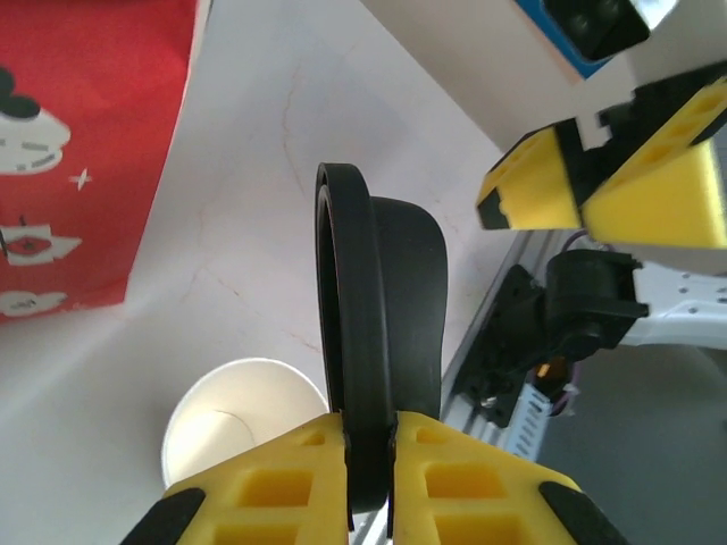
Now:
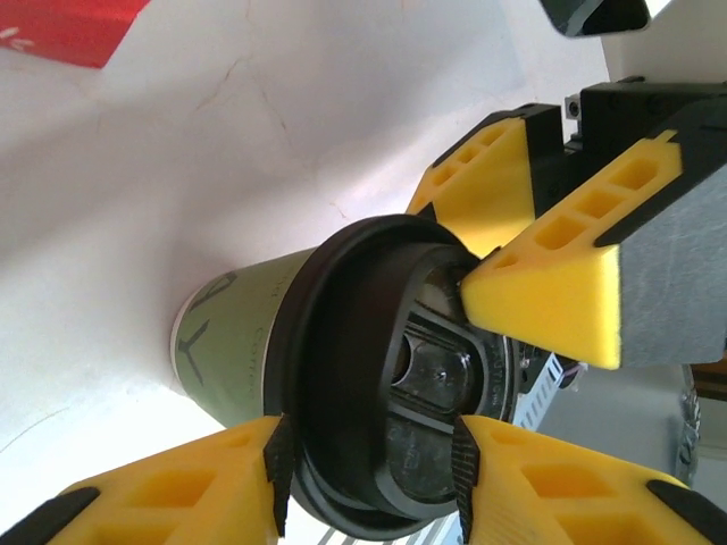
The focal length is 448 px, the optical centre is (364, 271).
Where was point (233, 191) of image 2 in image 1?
[211, 342]
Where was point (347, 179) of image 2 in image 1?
[289, 311]
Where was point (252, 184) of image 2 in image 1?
[223, 335]
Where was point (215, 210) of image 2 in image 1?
[202, 357]
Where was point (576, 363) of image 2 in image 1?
[564, 391]
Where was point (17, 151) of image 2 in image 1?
[88, 358]
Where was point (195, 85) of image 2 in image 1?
[176, 291]
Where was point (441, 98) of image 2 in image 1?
hidden
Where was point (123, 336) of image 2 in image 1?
[160, 447]
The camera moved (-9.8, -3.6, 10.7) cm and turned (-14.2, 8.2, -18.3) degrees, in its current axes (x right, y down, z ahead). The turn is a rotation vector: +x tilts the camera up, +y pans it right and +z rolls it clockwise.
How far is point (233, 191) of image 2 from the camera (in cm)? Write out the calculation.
In image 1: (211, 342)
Lens distortion: small
With the camera's turn undone = (211, 342) rotated by (14.2, -8.2, 18.3) degrees = (137, 167)
Shift in x = 137 − 233 = -96 px
Pixels from centre = 137 − 364 = -227 px
Depth = (focal length × move right − pixels from centre × move ahead) / shift = (448 × (-9.8) − (-227) × 10.7) / (-96) = (-4390.4 − (-2428.9)) / (-96) = -1961.5 / (-96) = 20.4 cm
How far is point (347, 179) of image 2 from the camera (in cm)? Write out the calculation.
In image 1: (289, 311)
Lens distortion: small
With the camera's turn undone = (289, 311) rotated by (14.2, -8.2, 18.3) degrees = (229, 163)
Shift in x = 229 − 347 = -118 px
Pixels from centre = 229 − 364 = -135 px
Depth = (focal length × move right − pixels from centre × move ahead) / shift = (448 × (-9.8) − (-135) × 10.7) / (-118) = (-4390.4 − (-1444.5)) / (-118) = -2945.9 / (-118) = 25.0 cm
